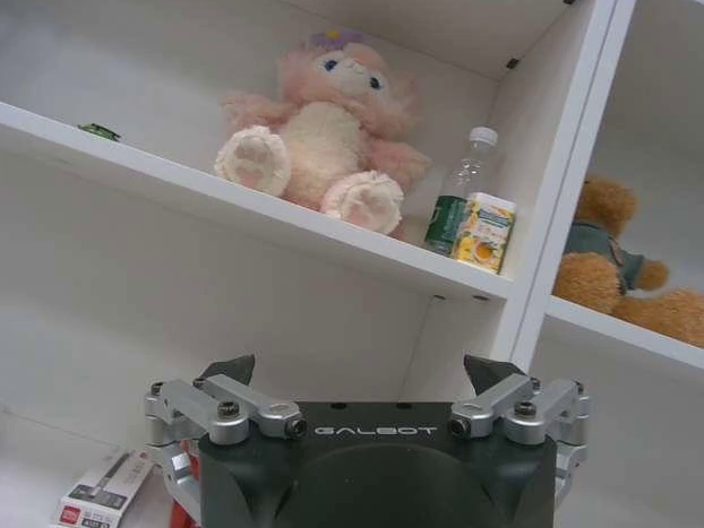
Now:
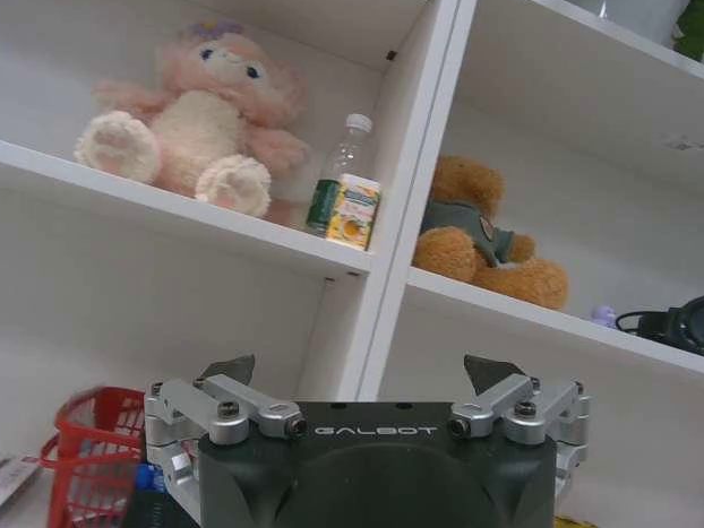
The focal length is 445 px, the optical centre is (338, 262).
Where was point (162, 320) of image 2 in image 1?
[268, 328]
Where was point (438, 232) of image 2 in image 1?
[577, 258]
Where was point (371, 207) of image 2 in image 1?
[505, 228]
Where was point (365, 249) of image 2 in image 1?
[497, 273]
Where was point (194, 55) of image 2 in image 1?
[317, 66]
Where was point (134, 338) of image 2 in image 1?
[240, 345]
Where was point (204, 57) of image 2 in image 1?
[328, 68]
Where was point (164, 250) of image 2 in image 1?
[273, 259]
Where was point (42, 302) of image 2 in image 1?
[158, 304]
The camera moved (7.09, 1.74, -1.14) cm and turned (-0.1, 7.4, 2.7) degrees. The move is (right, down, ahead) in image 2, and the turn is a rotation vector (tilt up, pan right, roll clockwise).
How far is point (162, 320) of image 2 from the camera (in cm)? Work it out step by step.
Same point in image 1: (268, 328)
Lens distortion: small
With the camera's turn undone = (268, 328) rotated by (0.1, -7.4, -2.7) degrees = (211, 334)
Disparity in x = 211 - 162 = 49 px
Pixels from centre = 211 - 338 = -127 px
Depth = (focal length × move right - pixels from centre × move ahead) / disparity = (445 × 7.09 - (-127) × (-1.14)) / 49 = (3155.05 - 144.78) / 49 = 3010.27 / 49 = 61.4 cm
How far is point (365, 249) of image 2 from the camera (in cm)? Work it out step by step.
Same point in image 1: (497, 273)
Lens distortion: small
With the camera's turn undone = (497, 273) rotated by (0.1, -7.4, -2.7) degrees = (435, 266)
Disparity in x = 435 - 365 = 70 px
Pixels from centre = 435 - 338 = 97 px
Depth = (focal length × move right - pixels from centre × move ahead) / disparity = (445 × 7.09 - 97 × (-1.14)) / 70 = (3155.05 - (-110.58)) / 70 = 3265.63 / 70 = 46.7 cm
